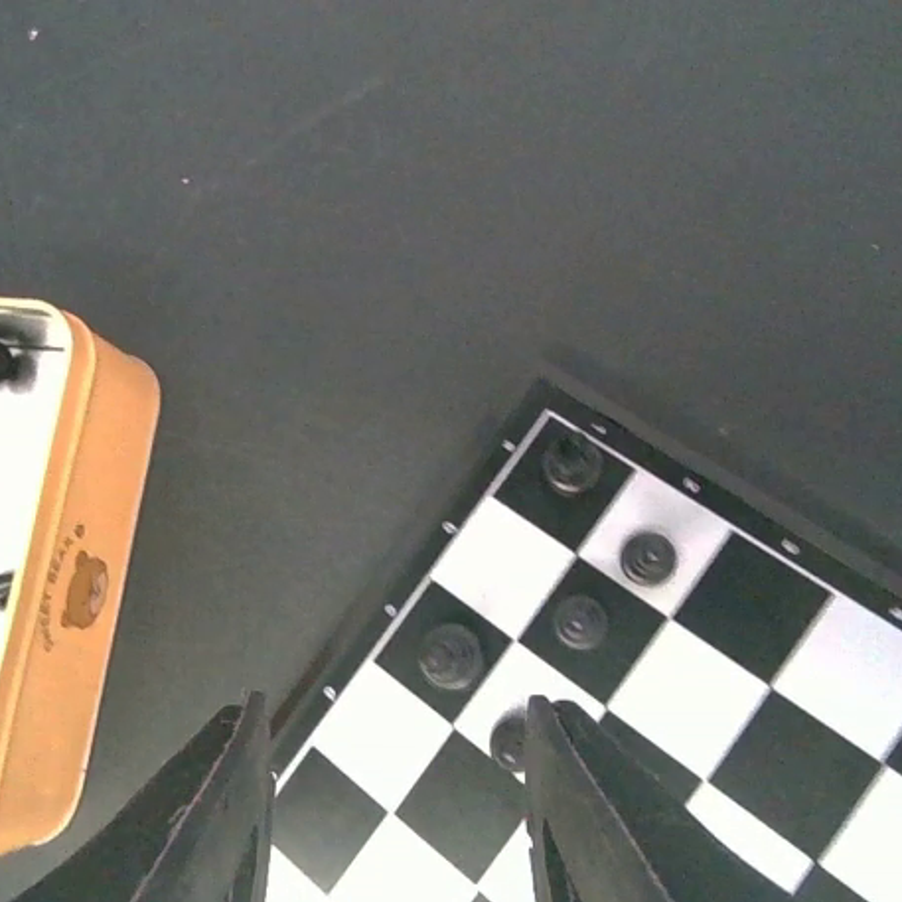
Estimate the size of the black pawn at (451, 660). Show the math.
True span ≈ 1.9 cm
Edges: (451, 624), (451, 689)
Span in pixels = 689 - 624 = 65 px
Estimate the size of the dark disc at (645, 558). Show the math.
True span ≈ 1.5 cm
Edges: (620, 558), (676, 558)
Span in pixels = 676 - 620 = 56 px
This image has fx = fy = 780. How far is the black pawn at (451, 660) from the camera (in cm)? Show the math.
Distance = focal length · true span / span in pixels = 780 · 1.9 / 65 = 22.8 cm
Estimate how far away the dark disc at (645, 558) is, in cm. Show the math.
Distance = focal length · true span / span in pixels = 780 · 1.5 / 56 = 20.9 cm
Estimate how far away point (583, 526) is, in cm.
23.2
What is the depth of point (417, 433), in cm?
26.8
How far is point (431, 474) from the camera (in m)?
0.263
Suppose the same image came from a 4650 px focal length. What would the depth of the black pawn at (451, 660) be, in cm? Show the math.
Distance = focal length · true span / span in pixels = 4650 · 1.9 / 65 = 135.9 cm
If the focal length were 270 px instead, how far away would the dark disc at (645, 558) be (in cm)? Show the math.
Distance = focal length · true span / span in pixels = 270 · 1.5 / 56 = 7.2 cm
